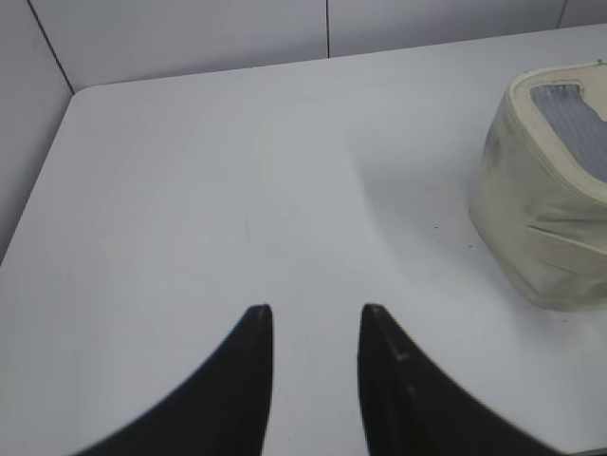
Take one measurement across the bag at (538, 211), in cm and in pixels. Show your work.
Real span: about 19.3 cm
Edge pixels: (538, 70), (538, 305)
Apparent span = 305 - 70 = 235 px
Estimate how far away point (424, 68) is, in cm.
67.3
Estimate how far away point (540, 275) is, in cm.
37.5
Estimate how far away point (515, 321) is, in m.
0.390
